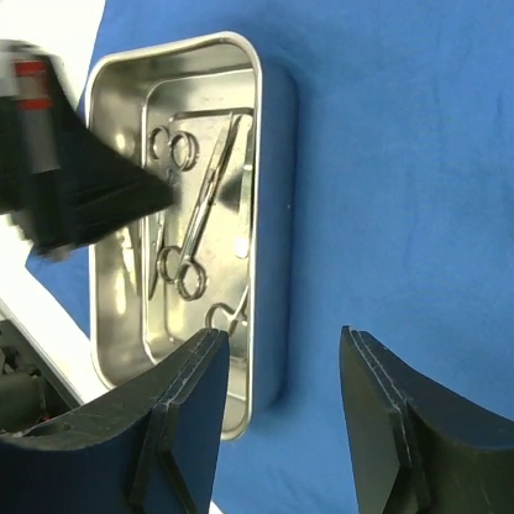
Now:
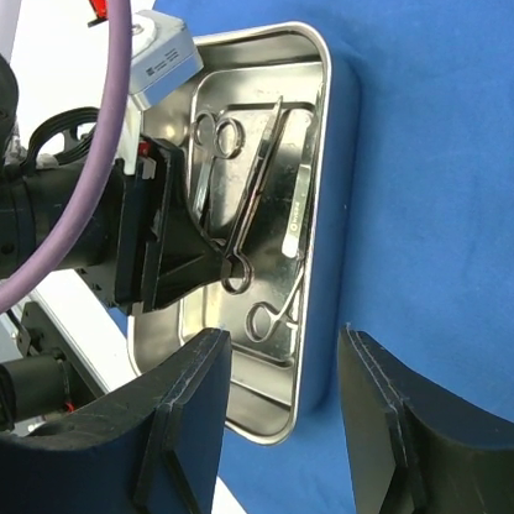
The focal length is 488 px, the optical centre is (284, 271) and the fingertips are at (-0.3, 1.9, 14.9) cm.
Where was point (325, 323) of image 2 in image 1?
[277, 318]
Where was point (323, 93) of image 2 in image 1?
[256, 98]
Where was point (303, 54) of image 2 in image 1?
[243, 62]
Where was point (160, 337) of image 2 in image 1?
[124, 343]
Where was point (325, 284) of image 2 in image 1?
[273, 281]
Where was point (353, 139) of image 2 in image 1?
[293, 140]
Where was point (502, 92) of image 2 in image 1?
[426, 87]
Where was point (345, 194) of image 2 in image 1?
[288, 194]
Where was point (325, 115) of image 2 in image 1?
[259, 119]
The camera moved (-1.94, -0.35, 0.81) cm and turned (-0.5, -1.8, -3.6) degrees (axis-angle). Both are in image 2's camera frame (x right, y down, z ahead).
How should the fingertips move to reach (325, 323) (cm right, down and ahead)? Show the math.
Match in image 1: (277, 318)
Lens distortion: small
Without the rotation = (277, 318) rotated by (0.5, 1.8, 3.6) degrees = (290, 314)
Shift in x = 290 - 325 = -35 px
Pixels from centre = 290 - 284 = 6 px
Depth = (focal length × move right - pixels from centre × move ahead) / shift = (488 × (-1.94) - 6 × 0.81) / (-35) = (-946.72 - 4.86) / (-35) = -951.58 / (-35) = 27.2 cm
Right of the camera = (x - centre x) × depth / focal length = (325 - 284) × 27.2 / 488 = 2.3 cm
Down from the camera = (y - centre y) × depth / focal length = (323 - 271) × 27.2 / 488 = 2.9 cm
Offset = (right, down, depth) - fingertips = (2.3, 2.9, 27.2) - (-0.3, 1.9, 14.9) = (2.6, 1.0, 12.3) cm
If I closed now, would that point be between the fingertips? no
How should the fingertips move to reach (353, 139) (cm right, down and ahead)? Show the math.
Match in image 1: (293, 140)
Lens distortion: small
Without the rotation = (293, 140) rotated by (0.5, 1.8, 3.6) degrees = (317, 137)
Shift in x = 317 - 353 = -36 px
Pixels from centre = 317 - 284 = 33 px
Depth = (focal length × move right - pixels from centre × move ahead) / shift = (488 × (-1.94) - 33 × 0.81) / (-36) = (-946.72 - 26.73) / (-36) = -973.45 / (-36) = 27.0 cm
Right of the camera = (x - centre x) × depth / focal length = (353 - 284) × 27.0 / 488 = 3.8 cm
Down from the camera = (y - centre y) × depth / focal length = (139 - 271) × 27.0 / 488 = -7.3 cm
Offset = (right, down, depth) - fingertips = (3.8, -7.3, 27.0) - (-0.3, 1.9, 14.9) = (4.1, -9.2, 12.1) cm
If I closed now, would that point be between the fingertips? no
